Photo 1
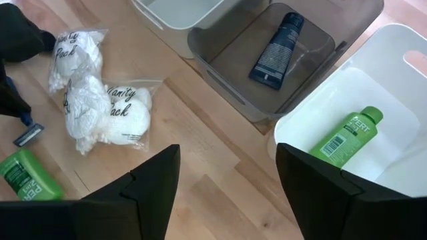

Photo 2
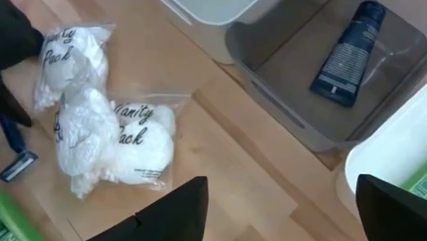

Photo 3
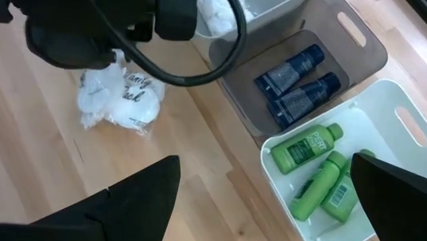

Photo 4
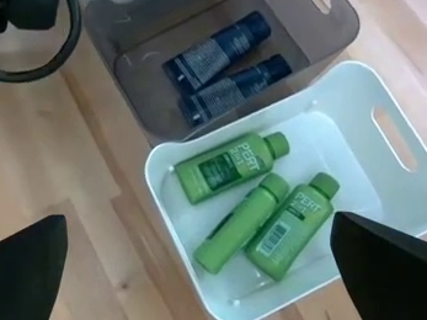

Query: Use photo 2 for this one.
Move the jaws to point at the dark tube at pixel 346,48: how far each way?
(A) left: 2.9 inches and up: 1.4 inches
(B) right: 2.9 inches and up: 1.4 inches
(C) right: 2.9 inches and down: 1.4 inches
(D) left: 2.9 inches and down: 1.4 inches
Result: (B)
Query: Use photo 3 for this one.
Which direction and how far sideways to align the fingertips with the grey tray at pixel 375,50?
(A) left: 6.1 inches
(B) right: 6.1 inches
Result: (B)
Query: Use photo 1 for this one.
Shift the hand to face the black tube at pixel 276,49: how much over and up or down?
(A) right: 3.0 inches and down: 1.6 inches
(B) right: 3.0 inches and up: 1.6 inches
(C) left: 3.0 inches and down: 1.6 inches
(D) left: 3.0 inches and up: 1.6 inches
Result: (B)
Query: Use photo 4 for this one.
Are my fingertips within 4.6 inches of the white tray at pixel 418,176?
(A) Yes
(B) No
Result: (B)
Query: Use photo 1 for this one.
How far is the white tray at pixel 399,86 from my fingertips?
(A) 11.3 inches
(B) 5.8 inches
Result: (A)
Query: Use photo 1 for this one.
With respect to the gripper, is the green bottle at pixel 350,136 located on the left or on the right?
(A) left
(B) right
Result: (B)
